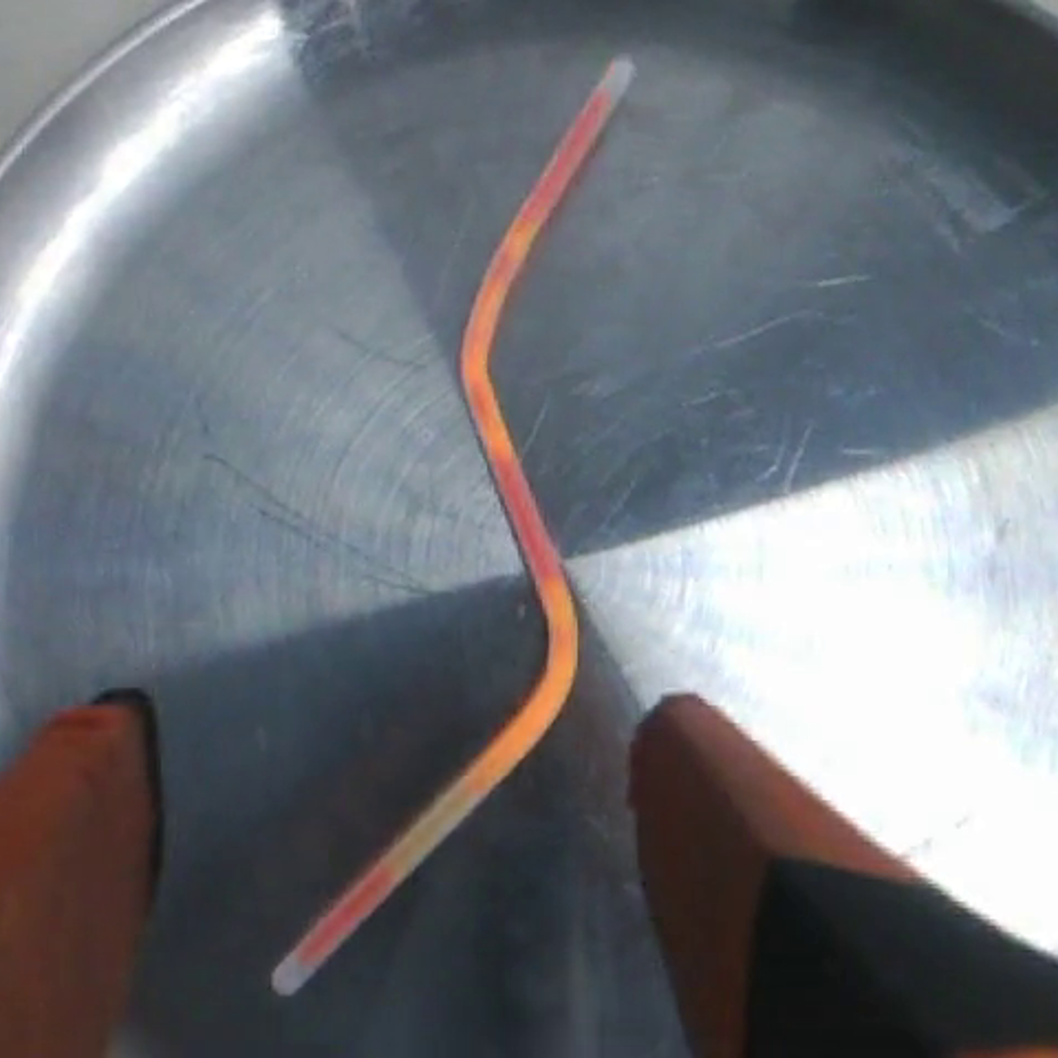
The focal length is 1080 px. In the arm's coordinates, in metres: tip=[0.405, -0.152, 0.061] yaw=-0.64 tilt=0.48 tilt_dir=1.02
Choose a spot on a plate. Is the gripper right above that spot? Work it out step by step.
Plate: at (166, 457)
Spot straight below the gripper: (424, 708)
Error right in the image ~ -0.049 m
Error up in the image ~ 0.046 m
Image right, in the arm's axes = (cos(yaw), sin(yaw)) = (cos(-0.64), sin(-0.64)) = (0.802, -0.597)
Image up, in the arm's axes = (-sin(yaw), cos(yaw)) = (0.597, 0.802)
Move = error right * image right + error up * image up = -0.049 * (0.802, -0.597) + 0.046 * (0.597, 0.802) = (-0.012, 0.066) m
Goal = tip + move = (0.405, -0.152) + (-0.012, 0.066) = (0.393, -0.086) m
Length of the move = sqrt((-0.012)**2 + 0.066**2) = 0.067 m
Lined up (within 0.02 m)? 0.067 >= 0.02, so no
